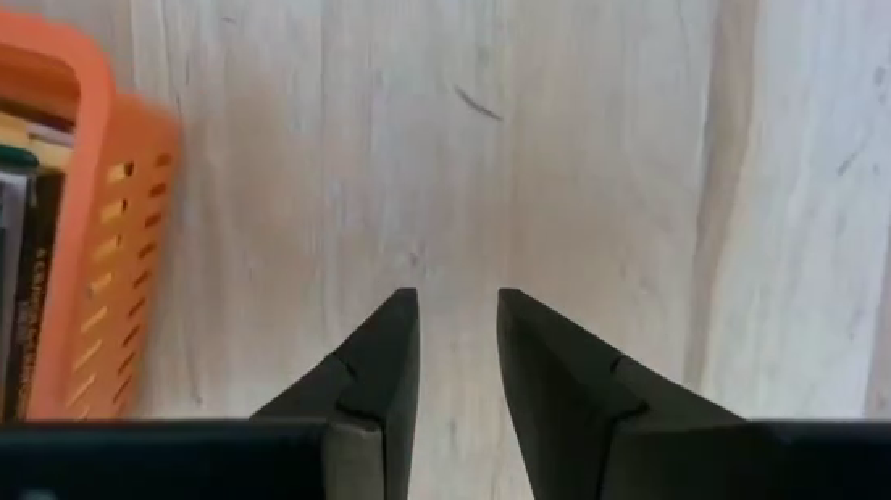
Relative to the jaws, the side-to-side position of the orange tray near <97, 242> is 64 millimetres left.
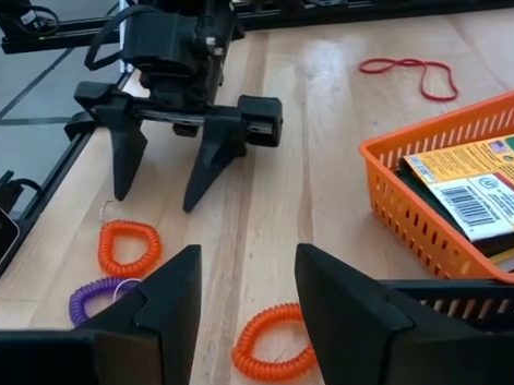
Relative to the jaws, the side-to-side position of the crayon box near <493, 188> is 154 millimetres right.
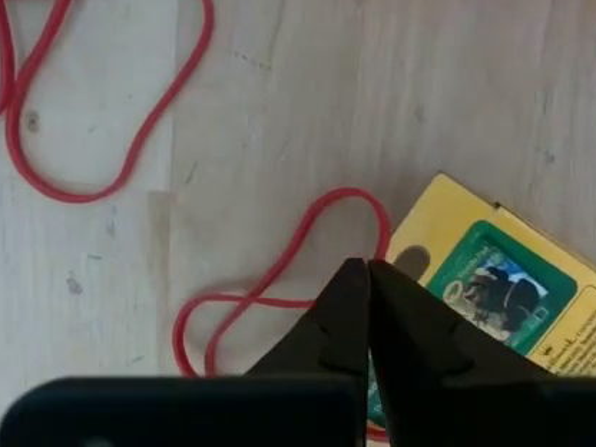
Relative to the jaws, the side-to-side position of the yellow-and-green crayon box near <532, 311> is 47 millimetres right.
